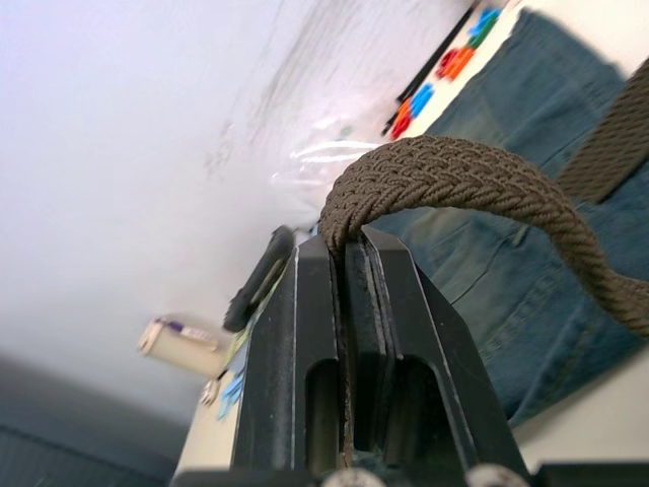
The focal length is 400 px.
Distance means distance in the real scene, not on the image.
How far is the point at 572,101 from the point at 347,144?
1.287ft

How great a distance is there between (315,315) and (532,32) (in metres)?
0.423

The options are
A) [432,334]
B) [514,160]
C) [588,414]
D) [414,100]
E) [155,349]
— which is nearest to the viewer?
[432,334]

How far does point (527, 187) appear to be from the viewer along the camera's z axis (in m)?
0.077

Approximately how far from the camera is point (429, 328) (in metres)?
0.062

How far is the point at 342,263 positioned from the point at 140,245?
79.4cm

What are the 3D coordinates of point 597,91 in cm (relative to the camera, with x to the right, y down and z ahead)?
(17.5, -9.5, 24.8)

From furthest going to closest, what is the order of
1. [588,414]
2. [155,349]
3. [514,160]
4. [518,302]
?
[155,349] → [518,302] → [588,414] → [514,160]

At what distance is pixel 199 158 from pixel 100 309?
1.401 ft

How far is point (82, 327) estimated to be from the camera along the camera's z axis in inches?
34.59

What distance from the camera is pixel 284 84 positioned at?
2.060 feet

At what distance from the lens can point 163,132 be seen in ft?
2.214

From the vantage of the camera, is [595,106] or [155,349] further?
[155,349]

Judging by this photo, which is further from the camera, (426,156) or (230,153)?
(230,153)

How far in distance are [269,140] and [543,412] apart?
0.582 meters

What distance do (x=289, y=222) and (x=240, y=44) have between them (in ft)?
1.011

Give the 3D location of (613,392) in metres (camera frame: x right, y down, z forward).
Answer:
(0.122, 0.064, 0.164)

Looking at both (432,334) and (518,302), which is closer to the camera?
(432,334)

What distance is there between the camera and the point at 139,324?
34.08 inches

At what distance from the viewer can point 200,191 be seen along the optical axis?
2.378 ft

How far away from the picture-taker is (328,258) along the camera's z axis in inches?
2.97

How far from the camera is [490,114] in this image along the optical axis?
1.220ft

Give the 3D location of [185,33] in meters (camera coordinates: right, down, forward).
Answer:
(-0.211, -0.314, 0.596)
